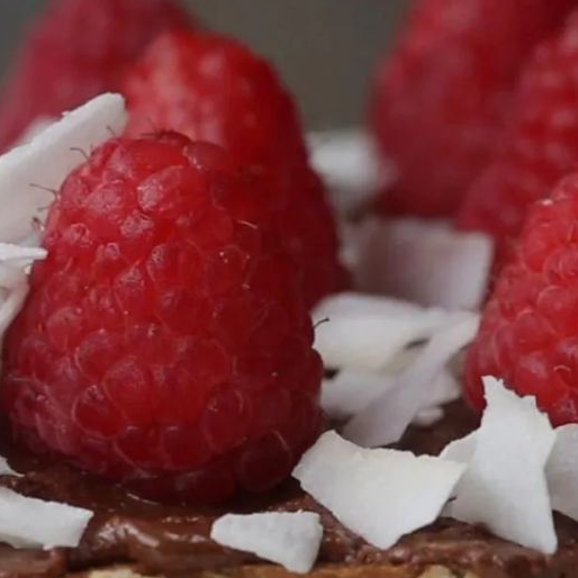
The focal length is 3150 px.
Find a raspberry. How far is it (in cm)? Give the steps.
Position in the image: (164, 330)
Edges: (127, 141), (198, 498)
Size in pixels = √((198 − 127)² + (498 − 141)²) = 364 px
Real size ≈ 2.3 cm
Distance = focal length × real size ÷ size in pixels = 3150 × 2.3 ÷ 364 = 19.9 cm
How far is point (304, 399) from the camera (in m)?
0.201
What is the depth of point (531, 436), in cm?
19.7
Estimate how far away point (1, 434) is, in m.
0.209
